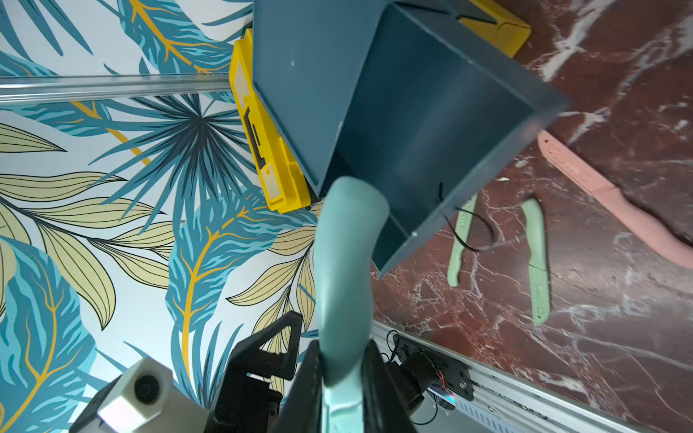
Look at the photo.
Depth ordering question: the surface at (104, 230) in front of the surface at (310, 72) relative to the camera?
Nope.
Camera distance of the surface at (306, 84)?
Around 9.6 in.
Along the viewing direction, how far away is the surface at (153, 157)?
Around 23.2 in.
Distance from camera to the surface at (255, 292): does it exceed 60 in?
Nope.
